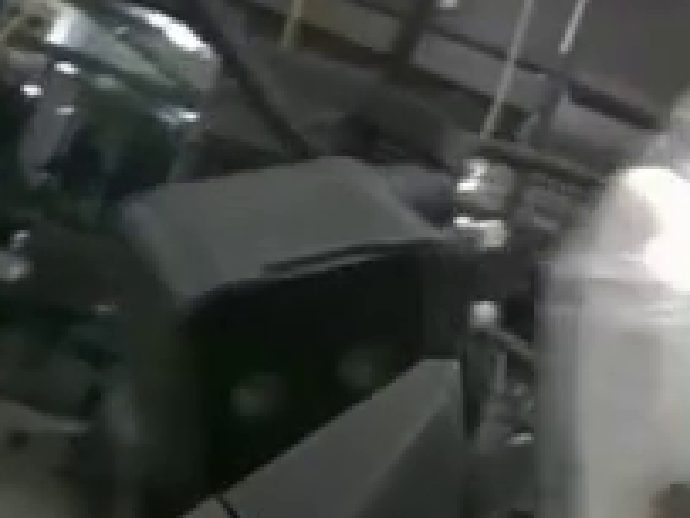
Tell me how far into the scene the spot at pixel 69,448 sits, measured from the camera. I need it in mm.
5258 millimetres
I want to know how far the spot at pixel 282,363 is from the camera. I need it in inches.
6.9 inches
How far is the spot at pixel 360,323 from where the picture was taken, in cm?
18.0 centimetres
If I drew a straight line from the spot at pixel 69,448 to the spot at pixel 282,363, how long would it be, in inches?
207.7 inches
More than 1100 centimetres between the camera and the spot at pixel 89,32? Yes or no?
no
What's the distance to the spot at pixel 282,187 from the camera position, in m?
0.196 metres
